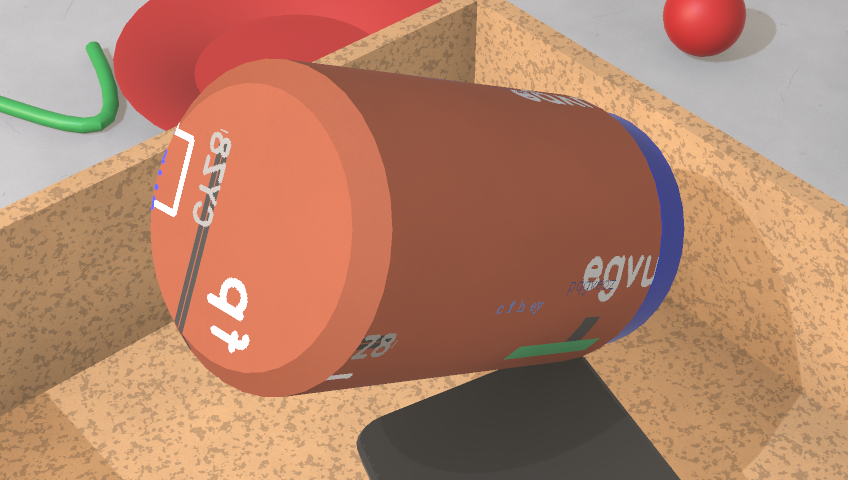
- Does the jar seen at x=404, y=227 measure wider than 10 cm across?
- No
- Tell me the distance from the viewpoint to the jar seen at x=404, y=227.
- 31.0 cm
